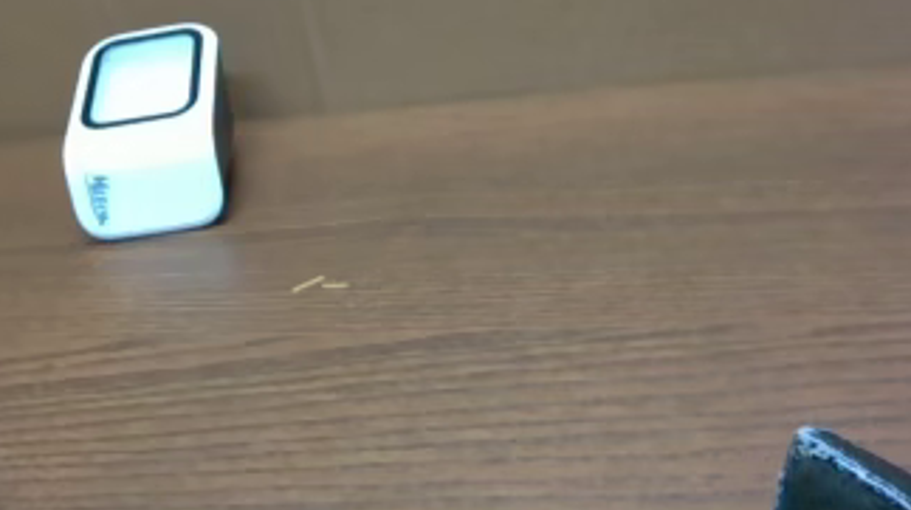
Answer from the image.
Someone sees this photo reflected in a mirror. Which half, left or right, should they look at to find the white barcode scanner?
[A] left [B] right
=> B
Suppose I mirror this picture across its horizontal axis. Would the white barcode scanner then appear on the right or left?
[A] right [B] left
=> B
